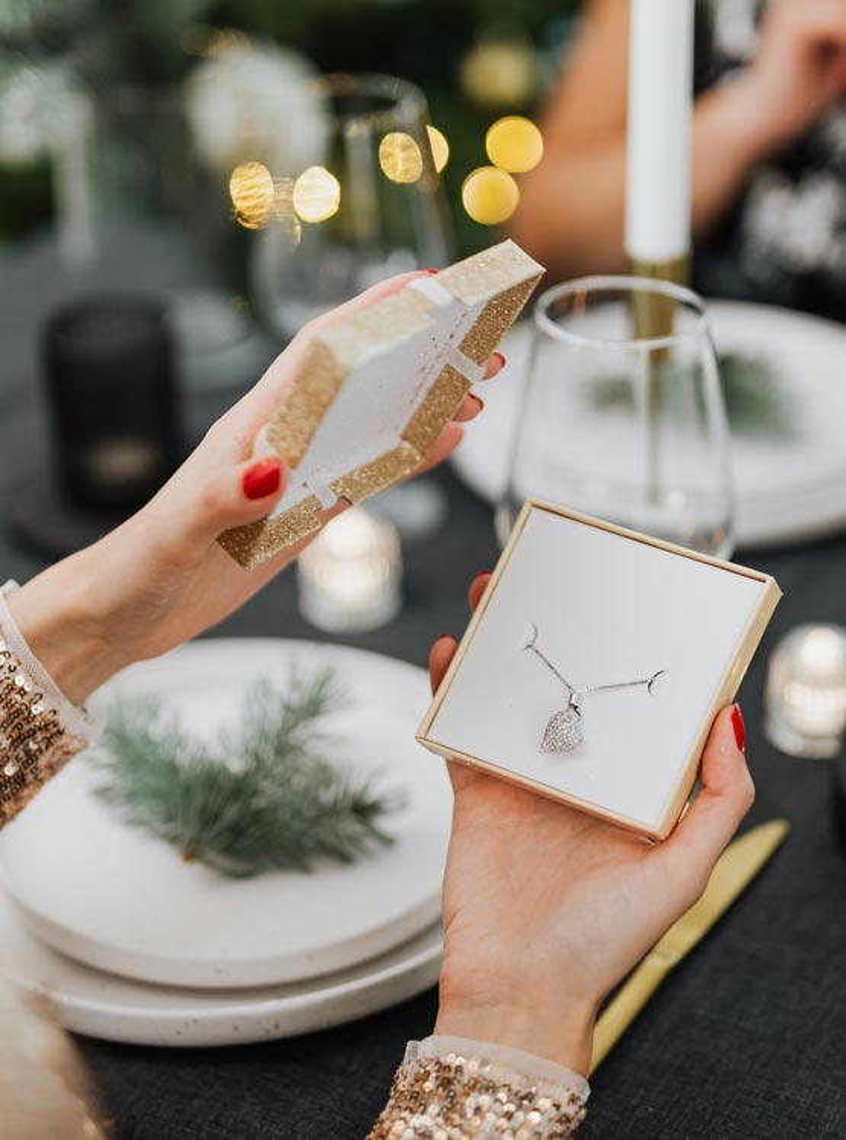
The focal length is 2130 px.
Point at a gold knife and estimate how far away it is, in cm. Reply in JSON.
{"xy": [688, 930], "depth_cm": 79.5}
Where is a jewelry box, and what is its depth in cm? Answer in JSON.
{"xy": [598, 665], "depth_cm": 73.0}
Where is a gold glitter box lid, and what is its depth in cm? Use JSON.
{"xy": [384, 390], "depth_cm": 67.6}
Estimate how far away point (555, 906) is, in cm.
71.5
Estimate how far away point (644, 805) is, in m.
0.707
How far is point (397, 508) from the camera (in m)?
1.063
